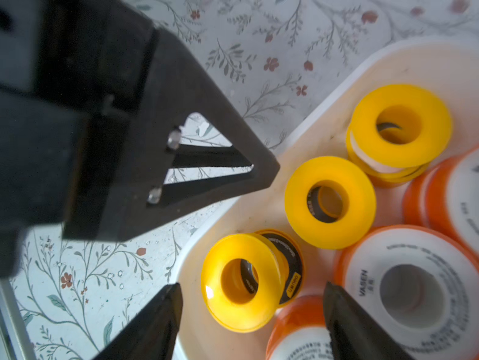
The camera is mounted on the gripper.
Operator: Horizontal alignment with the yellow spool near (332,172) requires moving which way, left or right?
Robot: Right.
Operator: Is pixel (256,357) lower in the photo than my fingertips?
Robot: Yes.
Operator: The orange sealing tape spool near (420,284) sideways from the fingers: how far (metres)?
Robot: Right by 0.106 m.
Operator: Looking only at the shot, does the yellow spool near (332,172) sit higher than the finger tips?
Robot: Yes.
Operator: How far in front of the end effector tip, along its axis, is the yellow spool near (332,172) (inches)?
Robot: About 2.6 in.
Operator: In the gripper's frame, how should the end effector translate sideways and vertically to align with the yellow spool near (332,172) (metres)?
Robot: Right by 0.055 m and up by 0.030 m.
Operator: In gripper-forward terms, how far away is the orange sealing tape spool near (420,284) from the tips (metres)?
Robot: About 0.027 m.
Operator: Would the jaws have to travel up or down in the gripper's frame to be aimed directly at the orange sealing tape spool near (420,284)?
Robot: Down.
